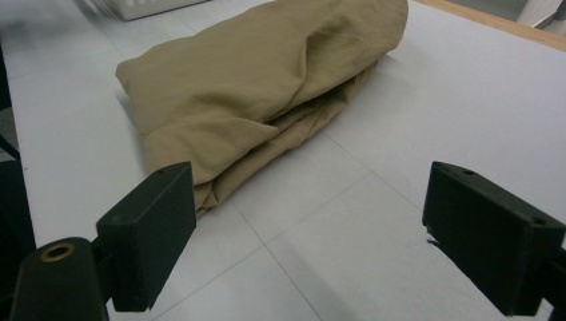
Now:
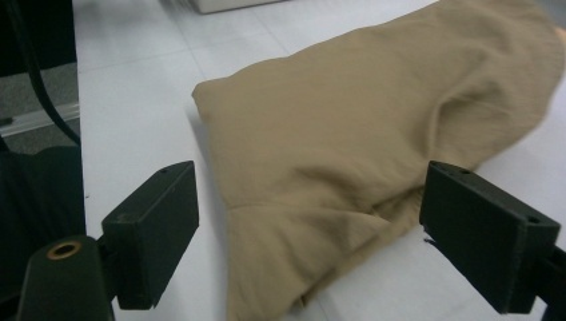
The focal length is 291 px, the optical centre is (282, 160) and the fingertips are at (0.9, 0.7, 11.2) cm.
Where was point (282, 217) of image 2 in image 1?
[184, 128]
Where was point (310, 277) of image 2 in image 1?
[211, 168]
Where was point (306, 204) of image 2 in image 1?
[204, 119]
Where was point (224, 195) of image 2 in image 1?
[141, 130]
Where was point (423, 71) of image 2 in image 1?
[302, 24]
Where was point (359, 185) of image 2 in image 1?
[248, 102]
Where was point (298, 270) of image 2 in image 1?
[200, 164]
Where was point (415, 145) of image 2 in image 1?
[294, 72]
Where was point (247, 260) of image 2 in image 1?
[158, 163]
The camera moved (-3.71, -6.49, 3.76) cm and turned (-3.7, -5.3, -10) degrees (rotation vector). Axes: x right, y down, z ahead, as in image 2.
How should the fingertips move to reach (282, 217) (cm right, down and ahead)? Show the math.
Same point in image 1: (184, 128)
Lens distortion: small
Corrected for the turn = (184, 128) rotated by (3.7, 5.3, 10) degrees = (221, 96)
Shift in y = 96 - 217 = -121 px
Pixels from centre = 96 - 160 = -64 px
Depth = (focal length × move down - pixels from centre × move ahead) / shift = (291 × (-6.49) - (-64) × 3.76) / (-121) = (-1888.59 - (-240.64)) / (-121) = -1647.95 / (-121) = 13.6 cm
Right of the camera = (x - centre x) × depth / focal length = (282 - 282) × 13.6 / 291 = 0.0 cm
Down from the camera = (y - centre y) × depth / focal length = (217 - 160) × 13.6 / 291 = 2.7 cm
From the fingertips = (right, down, depth) - fingertips = (0.0, 2.7, 13.6) - (0.9, 0.7, 11.2) = (-0.9, 2.0, 2.4) cm
Between the fingers? no
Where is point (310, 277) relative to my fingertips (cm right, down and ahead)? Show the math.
Same point in image 1: (211, 168)
Lens distortion: small
Corrected for the turn = (211, 168) rotated by (3.7, 5.3, 10) degrees = (240, 139)
Shift in y = 139 - 277 = -138 px
Pixels from centre = 139 - 160 = -21 px
Depth = (focal length × move down - pixels from centre × move ahead) / shift = (291 × (-6.49) - (-21) × 3.76) / (-138) = (-1888.59 - (-78.96)) / (-138) = -1809.63 / (-138) = 13.1 cm
Right of the camera = (x - centre x) × depth / focal length = (310 - 282) × 13.1 / 291 = 1.3 cm
Down from the camera = (y - centre y) × depth / focal length = (277 - 160) × 13.1 / 291 = 5.3 cm
From the fingertips = (right, down, depth) - fingertips = (1.3, 5.3, 13.1) - (0.9, 0.7, 11.2) = (0.4, 4.6, 1.9) cm
Between the fingers? no
